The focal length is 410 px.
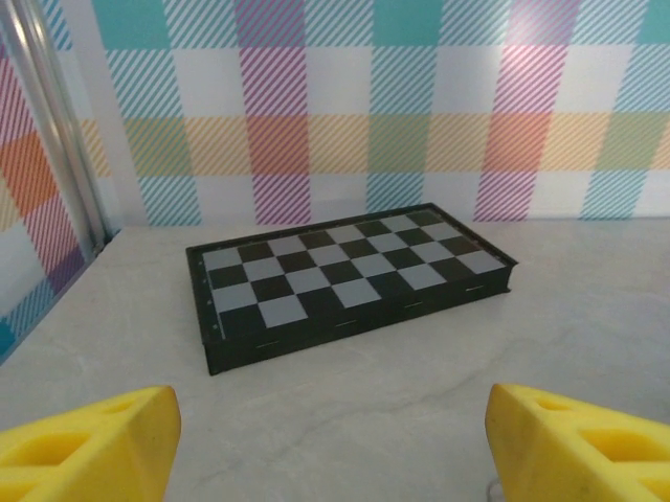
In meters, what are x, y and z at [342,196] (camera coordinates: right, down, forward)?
(0.021, -0.088, 0.644)

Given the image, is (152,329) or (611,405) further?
(152,329)

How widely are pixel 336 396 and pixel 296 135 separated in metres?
0.382

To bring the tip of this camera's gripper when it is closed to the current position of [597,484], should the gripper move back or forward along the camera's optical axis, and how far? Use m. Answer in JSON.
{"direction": "back", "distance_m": 0.035}

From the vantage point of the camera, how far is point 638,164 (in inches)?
24.61

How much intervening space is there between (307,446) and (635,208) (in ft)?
2.149

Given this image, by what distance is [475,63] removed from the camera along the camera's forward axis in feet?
1.810

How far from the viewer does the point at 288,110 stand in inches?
22.84

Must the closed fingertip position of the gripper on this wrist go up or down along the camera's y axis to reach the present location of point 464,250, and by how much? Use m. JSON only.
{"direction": "up", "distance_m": 0.038}

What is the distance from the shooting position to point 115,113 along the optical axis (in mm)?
578

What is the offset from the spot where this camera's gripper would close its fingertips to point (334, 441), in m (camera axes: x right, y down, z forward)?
(0.003, 0.117, 0.235)

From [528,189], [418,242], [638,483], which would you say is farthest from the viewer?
[528,189]

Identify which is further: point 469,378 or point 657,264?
point 657,264

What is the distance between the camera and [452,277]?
1.481ft

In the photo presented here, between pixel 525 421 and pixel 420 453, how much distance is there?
0.898 ft

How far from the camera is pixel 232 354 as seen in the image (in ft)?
1.251

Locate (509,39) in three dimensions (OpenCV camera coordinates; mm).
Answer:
(238, -282, 538)

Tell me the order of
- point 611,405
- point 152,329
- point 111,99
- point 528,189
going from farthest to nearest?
point 528,189 → point 111,99 → point 152,329 → point 611,405

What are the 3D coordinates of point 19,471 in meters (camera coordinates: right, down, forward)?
(-0.046, 0.032, 0.060)

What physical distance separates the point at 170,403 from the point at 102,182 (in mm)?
638

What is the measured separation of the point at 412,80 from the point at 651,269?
40.4 cm

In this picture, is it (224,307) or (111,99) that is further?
(111,99)

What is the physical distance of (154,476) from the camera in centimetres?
8.2

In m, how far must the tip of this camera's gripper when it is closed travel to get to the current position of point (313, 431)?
0.268

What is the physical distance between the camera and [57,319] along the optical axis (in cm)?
45.8

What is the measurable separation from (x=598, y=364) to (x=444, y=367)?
15.0 centimetres

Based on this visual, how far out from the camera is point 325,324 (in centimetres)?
40.6
